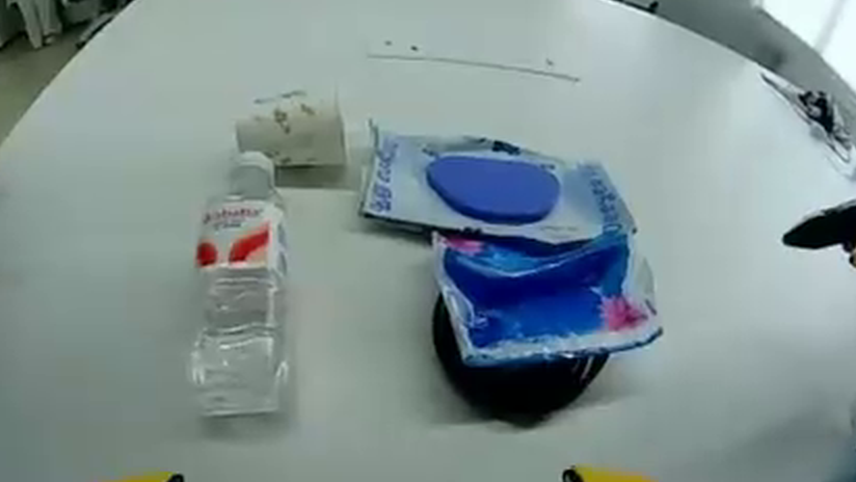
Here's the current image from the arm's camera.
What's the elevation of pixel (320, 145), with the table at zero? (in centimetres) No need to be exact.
Around 4cm.

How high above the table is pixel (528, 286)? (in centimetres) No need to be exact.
Around 5cm.

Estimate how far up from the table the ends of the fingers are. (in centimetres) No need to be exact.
Around 11cm.

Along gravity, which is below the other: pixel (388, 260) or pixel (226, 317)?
Pixel (388, 260).

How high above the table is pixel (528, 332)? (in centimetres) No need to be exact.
Around 4cm.

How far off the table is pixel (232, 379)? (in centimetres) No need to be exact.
Around 3cm.

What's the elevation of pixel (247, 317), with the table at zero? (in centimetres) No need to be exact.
Around 5cm.

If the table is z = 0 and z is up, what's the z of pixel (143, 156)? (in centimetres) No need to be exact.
Around 0cm.

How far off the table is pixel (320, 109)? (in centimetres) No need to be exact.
Around 6cm.

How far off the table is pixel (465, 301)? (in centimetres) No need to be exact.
Around 4cm.

